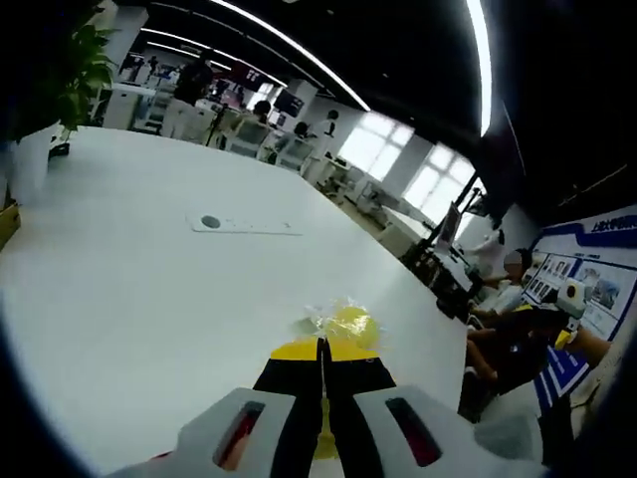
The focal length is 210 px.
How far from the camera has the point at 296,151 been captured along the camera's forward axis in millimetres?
2848

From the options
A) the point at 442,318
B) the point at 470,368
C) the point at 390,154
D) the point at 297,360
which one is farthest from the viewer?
the point at 390,154

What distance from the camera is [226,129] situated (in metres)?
2.229

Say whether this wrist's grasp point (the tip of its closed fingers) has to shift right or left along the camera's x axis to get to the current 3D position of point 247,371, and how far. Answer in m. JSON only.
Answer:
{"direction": "left", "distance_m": 0.081}

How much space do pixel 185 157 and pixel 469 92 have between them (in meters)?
3.578

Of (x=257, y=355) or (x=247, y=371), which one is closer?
(x=247, y=371)

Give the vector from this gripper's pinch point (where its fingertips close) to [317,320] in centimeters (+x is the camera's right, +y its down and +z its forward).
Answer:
(-0.6, 8.1, 20.1)

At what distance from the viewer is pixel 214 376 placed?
164 mm

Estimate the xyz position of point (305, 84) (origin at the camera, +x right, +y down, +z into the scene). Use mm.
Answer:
(-534, -4780, 5241)

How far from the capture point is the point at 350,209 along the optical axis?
491.1 cm

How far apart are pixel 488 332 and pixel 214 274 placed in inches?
47.44

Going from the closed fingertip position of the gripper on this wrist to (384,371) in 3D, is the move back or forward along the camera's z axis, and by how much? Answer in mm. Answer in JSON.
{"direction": "back", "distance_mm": 59}

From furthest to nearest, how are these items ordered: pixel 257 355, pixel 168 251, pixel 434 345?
pixel 434 345 > pixel 168 251 > pixel 257 355

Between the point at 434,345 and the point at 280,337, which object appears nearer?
the point at 280,337

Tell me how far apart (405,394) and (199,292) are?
274 millimetres

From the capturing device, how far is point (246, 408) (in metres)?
0.045

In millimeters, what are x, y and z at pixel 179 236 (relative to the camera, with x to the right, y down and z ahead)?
(-241, -4, 298)

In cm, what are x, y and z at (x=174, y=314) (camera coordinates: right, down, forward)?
(-17.5, 8.9, 19.4)

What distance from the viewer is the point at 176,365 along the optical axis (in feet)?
0.482

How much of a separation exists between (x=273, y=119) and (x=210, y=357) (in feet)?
12.788

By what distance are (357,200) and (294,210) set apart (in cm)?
478.6

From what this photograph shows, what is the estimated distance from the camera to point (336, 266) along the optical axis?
0.519 meters

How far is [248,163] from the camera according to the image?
0.856m

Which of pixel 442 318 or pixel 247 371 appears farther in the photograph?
pixel 442 318

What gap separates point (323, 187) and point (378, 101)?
255.3cm

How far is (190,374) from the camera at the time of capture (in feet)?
0.489

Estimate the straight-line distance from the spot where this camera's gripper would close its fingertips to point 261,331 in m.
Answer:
0.165
